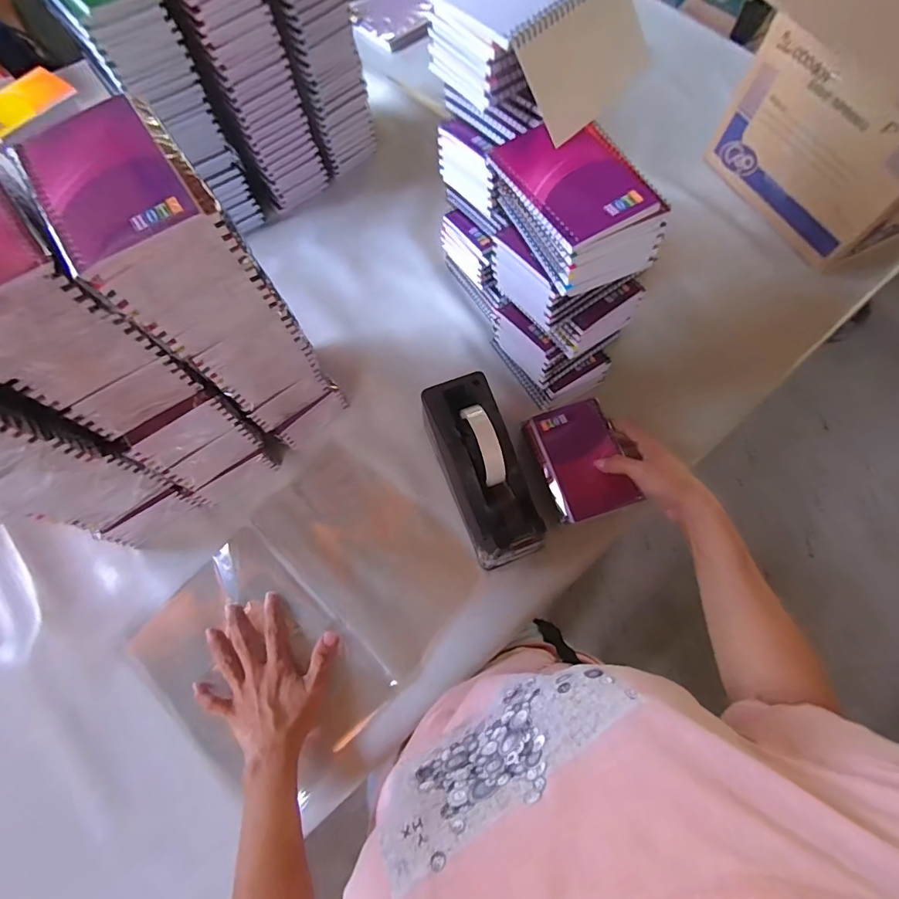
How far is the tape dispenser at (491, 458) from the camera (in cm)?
52.0
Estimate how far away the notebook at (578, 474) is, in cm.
52.0
